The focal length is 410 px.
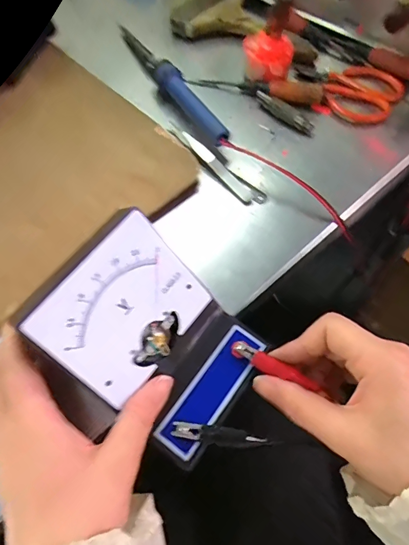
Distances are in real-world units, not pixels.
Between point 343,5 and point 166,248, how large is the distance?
0.356 meters

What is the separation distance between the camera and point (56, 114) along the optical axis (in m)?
0.404

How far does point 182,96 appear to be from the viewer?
0.393 metres

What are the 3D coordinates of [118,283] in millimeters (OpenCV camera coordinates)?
(-50, 6, 238)

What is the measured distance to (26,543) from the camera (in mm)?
185

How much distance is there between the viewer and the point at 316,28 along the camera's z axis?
461 mm

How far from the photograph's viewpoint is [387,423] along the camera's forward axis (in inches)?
8.82

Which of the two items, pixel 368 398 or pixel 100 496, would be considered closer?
pixel 100 496

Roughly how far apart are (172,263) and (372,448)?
157mm

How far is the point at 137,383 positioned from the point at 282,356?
93 millimetres

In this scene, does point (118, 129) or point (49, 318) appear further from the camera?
point (118, 129)

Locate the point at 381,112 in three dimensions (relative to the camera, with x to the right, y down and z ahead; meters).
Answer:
(0.172, -0.155, 0.399)

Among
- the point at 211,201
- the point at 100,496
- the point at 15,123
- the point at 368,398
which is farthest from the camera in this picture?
the point at 15,123

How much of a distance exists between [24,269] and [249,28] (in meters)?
0.355

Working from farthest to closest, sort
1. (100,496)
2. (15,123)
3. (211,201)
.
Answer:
(15,123) > (211,201) > (100,496)

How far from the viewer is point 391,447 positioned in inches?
8.79

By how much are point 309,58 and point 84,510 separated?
1.494ft

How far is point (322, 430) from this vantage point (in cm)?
24.1

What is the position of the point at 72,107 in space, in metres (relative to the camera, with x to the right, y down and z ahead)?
(-0.131, -0.164, 0.408)

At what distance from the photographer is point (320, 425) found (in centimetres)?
24.2

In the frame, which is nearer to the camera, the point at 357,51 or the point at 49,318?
the point at 49,318

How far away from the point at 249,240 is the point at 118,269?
0.131 meters

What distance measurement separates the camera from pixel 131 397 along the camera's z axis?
246mm
